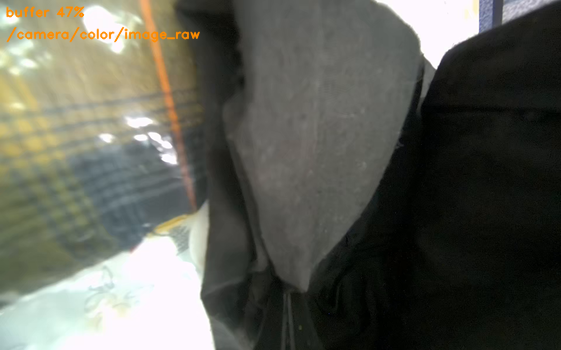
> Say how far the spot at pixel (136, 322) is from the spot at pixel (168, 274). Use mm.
Somewhere around 22 millimetres.
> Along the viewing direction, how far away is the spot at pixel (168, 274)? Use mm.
It's roughly 95 millimetres from the lens.
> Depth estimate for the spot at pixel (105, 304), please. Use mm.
About 83 millimetres from the camera.
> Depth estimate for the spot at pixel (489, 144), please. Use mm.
Estimated at 112 millimetres.
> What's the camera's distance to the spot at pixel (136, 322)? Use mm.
Looks like 90 millimetres.
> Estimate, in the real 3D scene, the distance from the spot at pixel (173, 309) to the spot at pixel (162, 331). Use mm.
Somewhere around 10 millimetres.
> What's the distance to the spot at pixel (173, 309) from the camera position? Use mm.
Maybe 98 millimetres.
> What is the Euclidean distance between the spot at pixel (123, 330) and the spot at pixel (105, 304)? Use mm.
Around 15 millimetres, point to point.
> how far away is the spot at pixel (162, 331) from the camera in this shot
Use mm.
Around 96 millimetres.
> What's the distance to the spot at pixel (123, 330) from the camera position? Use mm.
87 millimetres or so.
